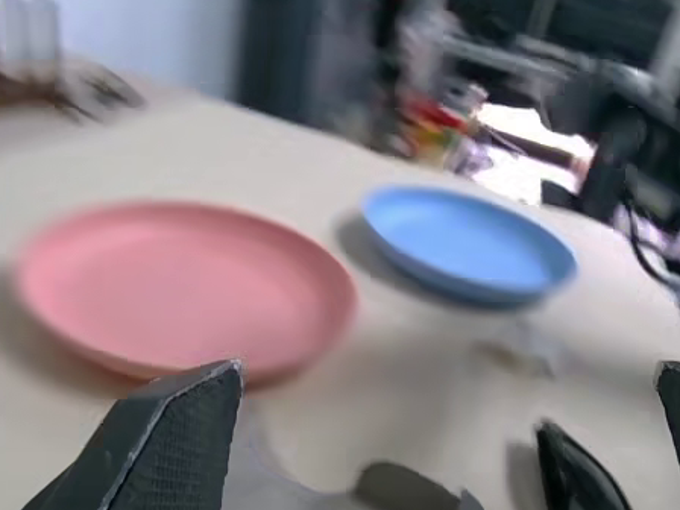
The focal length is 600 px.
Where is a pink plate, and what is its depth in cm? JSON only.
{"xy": [237, 264], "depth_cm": 40.9}
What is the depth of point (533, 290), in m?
0.465
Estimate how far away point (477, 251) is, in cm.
54.5
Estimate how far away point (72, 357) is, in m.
0.300
